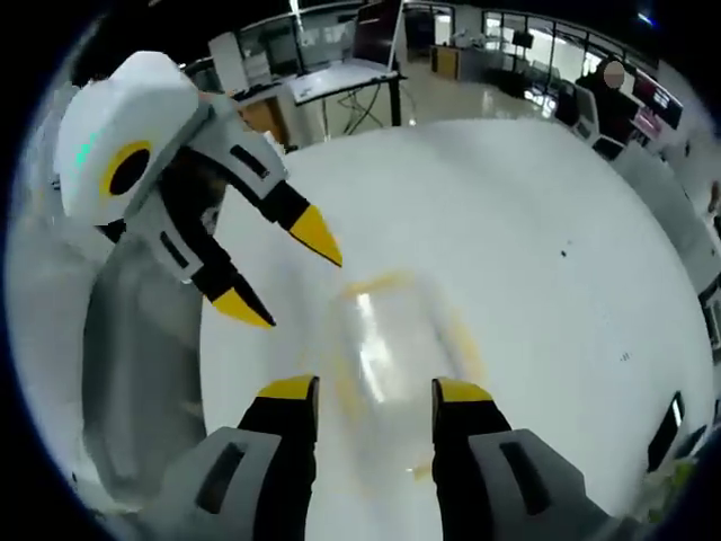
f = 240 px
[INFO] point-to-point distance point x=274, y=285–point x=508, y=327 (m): 0.318
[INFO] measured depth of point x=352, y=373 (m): 0.250
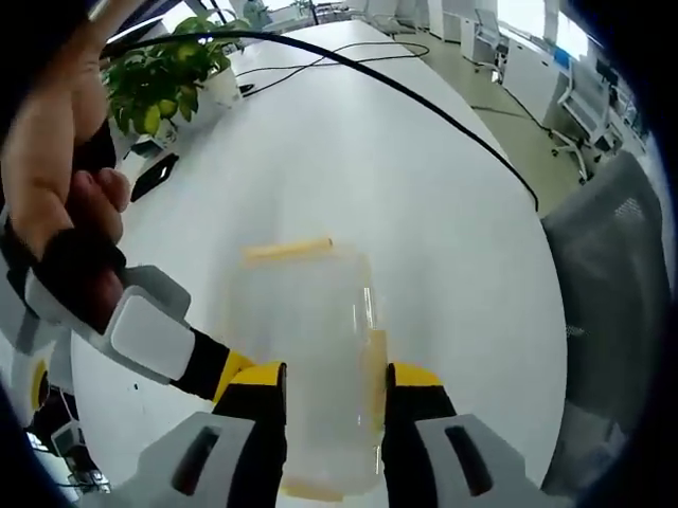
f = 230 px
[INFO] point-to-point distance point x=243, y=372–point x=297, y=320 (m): 0.114
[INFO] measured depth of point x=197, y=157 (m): 0.353
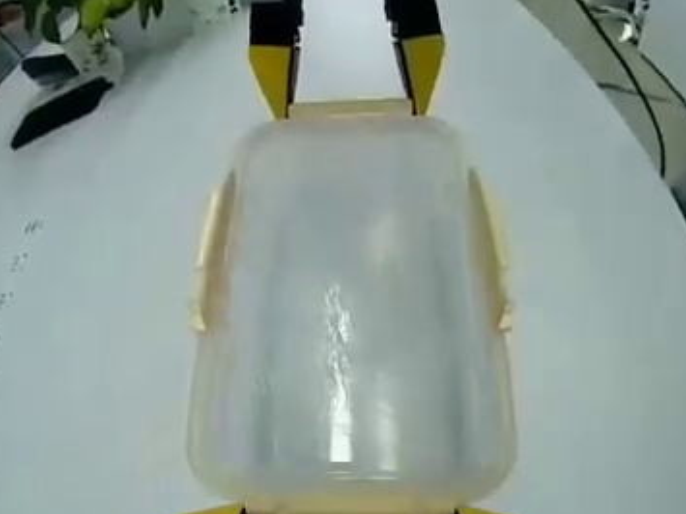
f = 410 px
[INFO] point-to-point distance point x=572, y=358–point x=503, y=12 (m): 0.529
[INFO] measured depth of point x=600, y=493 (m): 0.159
